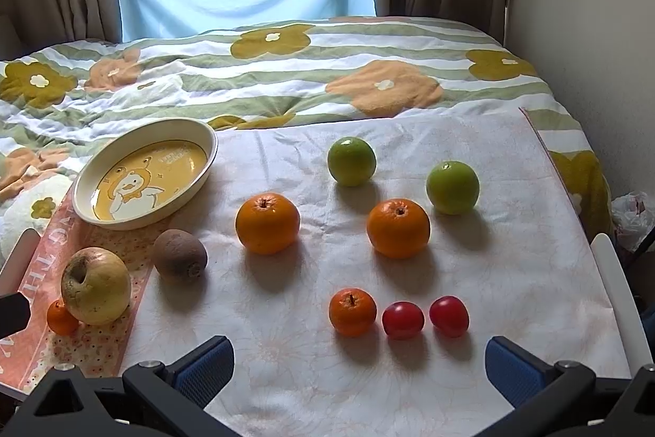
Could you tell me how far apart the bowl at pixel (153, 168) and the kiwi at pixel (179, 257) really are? I'd say 19.7 centimeters.
